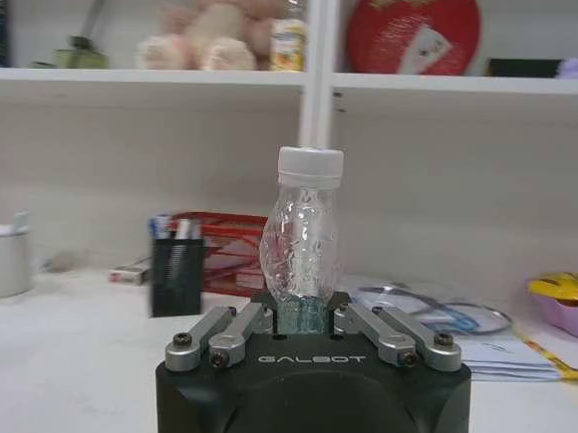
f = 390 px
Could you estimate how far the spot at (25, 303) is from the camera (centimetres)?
Around 54.2 cm.
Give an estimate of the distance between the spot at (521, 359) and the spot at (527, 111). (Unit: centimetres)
Around 35.7 cm.
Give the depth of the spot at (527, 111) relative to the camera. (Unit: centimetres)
Around 58.3 cm.
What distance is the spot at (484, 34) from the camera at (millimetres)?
Around 690 mm.
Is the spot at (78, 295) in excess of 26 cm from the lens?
Yes.
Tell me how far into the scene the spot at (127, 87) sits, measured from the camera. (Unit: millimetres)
Around 602 mm.
